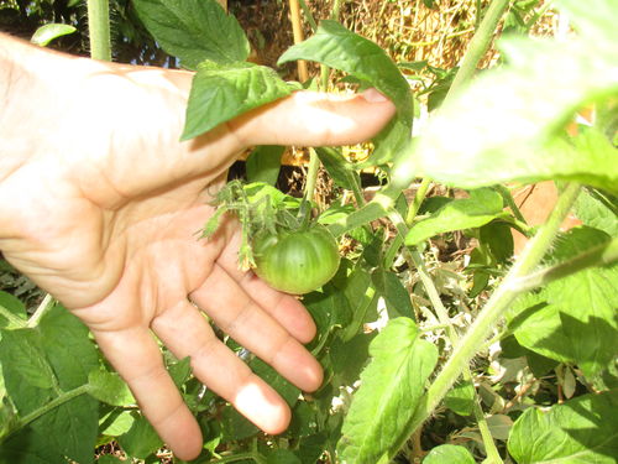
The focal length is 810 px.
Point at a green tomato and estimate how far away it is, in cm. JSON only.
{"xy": [297, 259], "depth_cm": 36.3}
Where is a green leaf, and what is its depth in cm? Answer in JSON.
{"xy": [366, 71], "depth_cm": 29.8}
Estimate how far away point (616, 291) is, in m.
0.301
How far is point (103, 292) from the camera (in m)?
0.394
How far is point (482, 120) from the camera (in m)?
0.194
